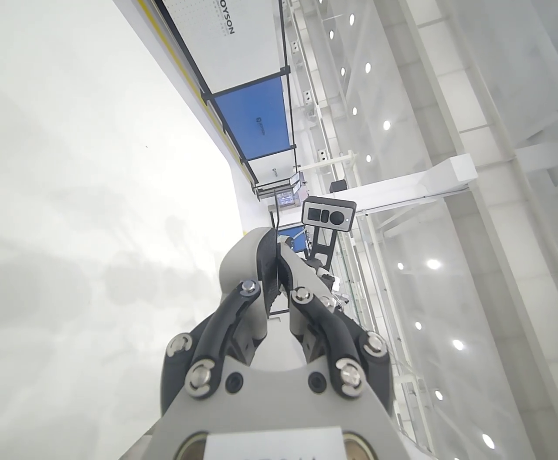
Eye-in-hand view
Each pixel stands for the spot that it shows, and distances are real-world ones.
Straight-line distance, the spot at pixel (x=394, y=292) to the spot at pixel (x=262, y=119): 5.06 m.
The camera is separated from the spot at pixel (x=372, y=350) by 0.07 m.
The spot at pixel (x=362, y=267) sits 5.84 m from the camera.
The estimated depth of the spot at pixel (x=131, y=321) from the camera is 0.22 m.
